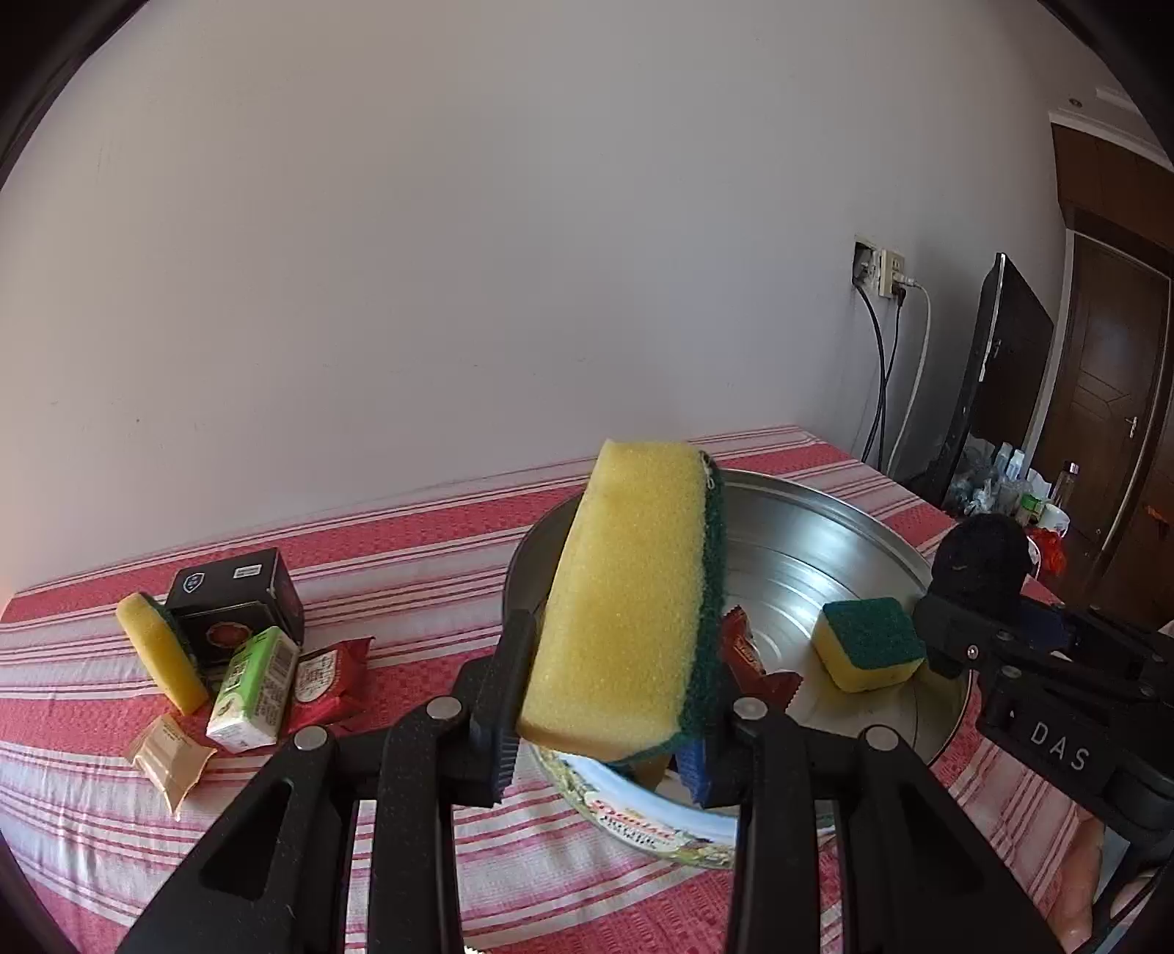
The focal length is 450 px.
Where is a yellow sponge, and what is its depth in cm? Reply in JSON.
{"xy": [625, 660], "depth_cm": 7.7}
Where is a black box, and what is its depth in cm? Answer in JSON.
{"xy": [226, 601], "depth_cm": 19.6}
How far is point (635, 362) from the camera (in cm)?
46.7
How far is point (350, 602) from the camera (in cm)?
28.3
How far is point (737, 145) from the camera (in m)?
0.38
